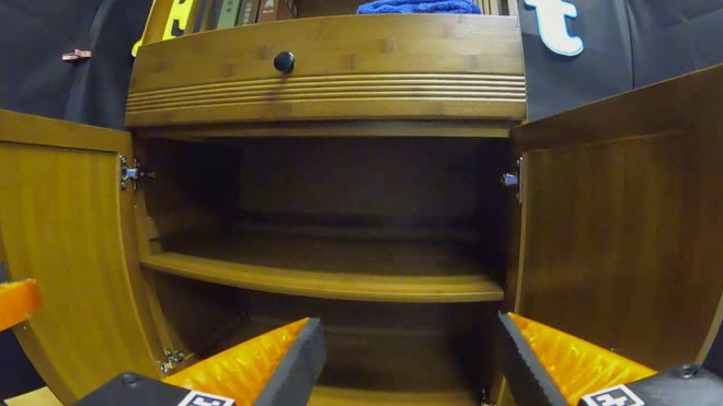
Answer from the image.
### From this vantage point, how far off is the wooden shoe cabinet at (325, 78)?
Depth: 38 cm.

### quick check: the bare inner shelf at (325, 276) or the spot at (368, 206) closer to cam?
The bare inner shelf at (325, 276).

### I'd like the distance from the camera to the spot at (437, 218).
I'd say 76 cm.

### Work out how far the folded blue cloth at (419, 4) is from the camera's viewpoint.
It's about 44 cm away.

### Which sits in front relative to the camera, the spot at (649, 380) or the spot at (594, 208)?
The spot at (649, 380) is in front.

### Could you tell me how far apart the bare inner shelf at (325, 276) and the spot at (437, 218) really are?
roughly 36 cm

### Depth to the spot at (624, 343), please.
It's 17 cm away.

